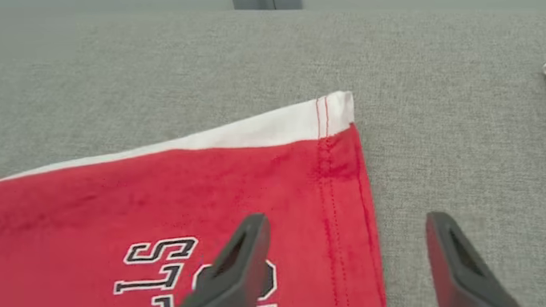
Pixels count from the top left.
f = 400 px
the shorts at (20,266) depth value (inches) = 6.8
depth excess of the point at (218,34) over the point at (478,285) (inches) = 9.4
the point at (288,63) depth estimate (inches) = 10.4
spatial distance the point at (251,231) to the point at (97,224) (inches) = 4.1
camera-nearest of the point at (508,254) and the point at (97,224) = point at (508,254)
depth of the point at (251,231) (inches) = 3.9
